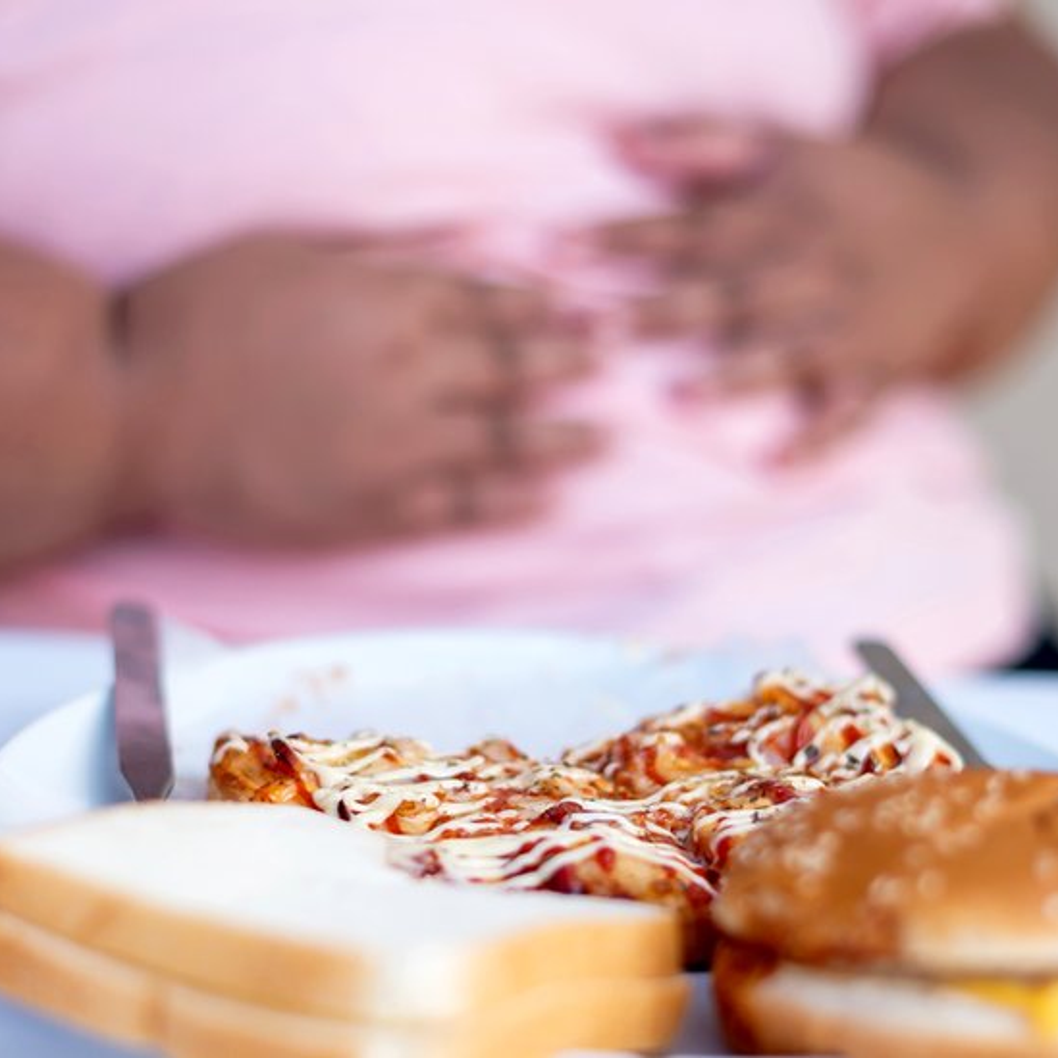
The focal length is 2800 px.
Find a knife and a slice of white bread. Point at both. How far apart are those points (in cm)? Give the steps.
Knife: pixel (141, 704), depth: about 72.8 cm
Slice of white bread: pixel (311, 918), depth: about 53.0 cm
Gap across the image: about 6.0 cm
Depth gap = 72.8 - 53.0 = 19.8 cm
Distance = sqrt(gap across the image^2 + depth gap^2) = sqrt(6.0^2 + 19.8^2) = 20.7 cm
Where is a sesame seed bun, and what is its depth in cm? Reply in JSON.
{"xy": [983, 877], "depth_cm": 55.4}
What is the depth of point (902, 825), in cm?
57.5
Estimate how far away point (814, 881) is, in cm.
56.5
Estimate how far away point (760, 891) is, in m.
0.57
